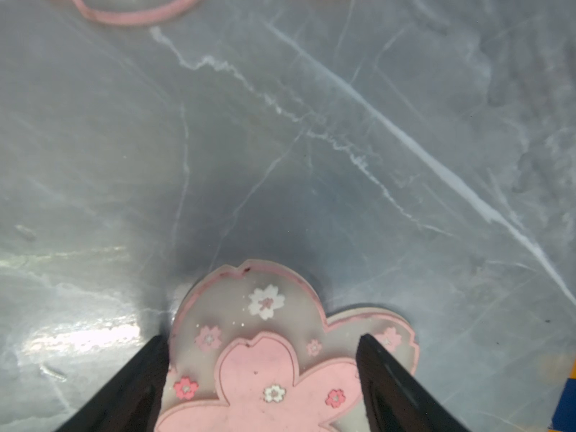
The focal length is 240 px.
Operator: what sideways move puts the gripper in line with the pink blossom coaster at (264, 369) in millimetres?
Robot: right: 2mm
Operator: What's the end-effector-frame vertical offset between the gripper's line and the pink blossom coaster in millimetres?
Robot: down: 16mm
